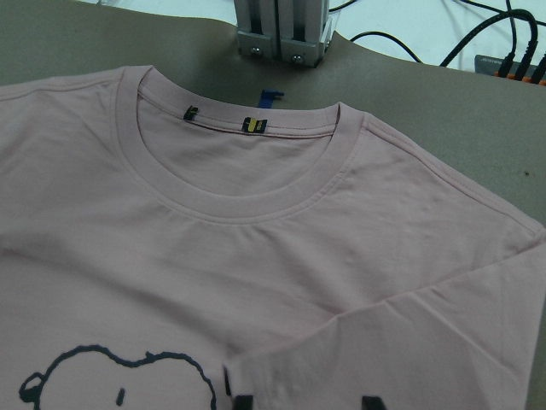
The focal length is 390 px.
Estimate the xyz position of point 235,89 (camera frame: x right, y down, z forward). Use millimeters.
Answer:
(-30, -89, 305)

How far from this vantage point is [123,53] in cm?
32.9

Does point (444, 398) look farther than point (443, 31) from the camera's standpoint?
No

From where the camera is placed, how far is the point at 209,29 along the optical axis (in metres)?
0.331

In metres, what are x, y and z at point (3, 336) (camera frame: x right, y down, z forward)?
(-0.164, 0.081, 0.239)

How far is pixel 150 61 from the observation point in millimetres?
323

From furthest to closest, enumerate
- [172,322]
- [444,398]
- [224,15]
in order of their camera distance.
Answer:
[224,15] > [172,322] > [444,398]

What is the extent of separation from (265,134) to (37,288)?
181 mm

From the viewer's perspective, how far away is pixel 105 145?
0.957 ft

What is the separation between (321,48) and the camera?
0.291 m

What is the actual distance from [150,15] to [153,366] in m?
0.286

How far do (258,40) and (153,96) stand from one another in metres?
0.092

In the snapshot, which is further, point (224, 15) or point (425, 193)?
point (224, 15)

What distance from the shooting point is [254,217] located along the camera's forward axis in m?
0.262

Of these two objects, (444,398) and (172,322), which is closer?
(444,398)

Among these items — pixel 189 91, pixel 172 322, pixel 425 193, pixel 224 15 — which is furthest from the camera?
pixel 224 15

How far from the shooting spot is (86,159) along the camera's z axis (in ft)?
0.945

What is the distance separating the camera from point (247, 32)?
0.293m

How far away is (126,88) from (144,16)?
0.260 ft

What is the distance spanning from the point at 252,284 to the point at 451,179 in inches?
5.86

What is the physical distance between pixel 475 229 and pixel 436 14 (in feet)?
1.097

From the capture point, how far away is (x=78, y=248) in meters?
0.259

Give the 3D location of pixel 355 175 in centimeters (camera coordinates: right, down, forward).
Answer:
(5.5, -1.9, 27.0)
